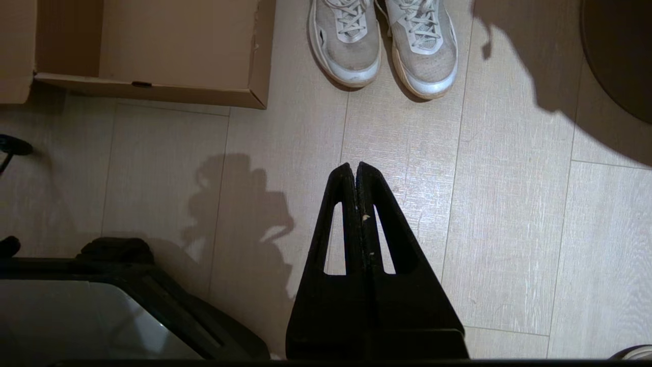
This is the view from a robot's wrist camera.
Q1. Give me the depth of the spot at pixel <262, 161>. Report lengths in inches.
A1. It's about 23.0 inches away.

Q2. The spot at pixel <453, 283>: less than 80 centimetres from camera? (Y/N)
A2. Y

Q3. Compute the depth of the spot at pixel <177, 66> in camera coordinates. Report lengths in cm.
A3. Approximately 58.0 centimetres.

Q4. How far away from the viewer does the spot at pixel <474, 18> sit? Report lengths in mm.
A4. The spot at pixel <474, 18> sits about 576 millimetres away.

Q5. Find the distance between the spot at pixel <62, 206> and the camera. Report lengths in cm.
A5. Its depth is about 58.7 centimetres.

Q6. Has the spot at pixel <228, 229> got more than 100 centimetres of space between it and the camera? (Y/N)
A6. N

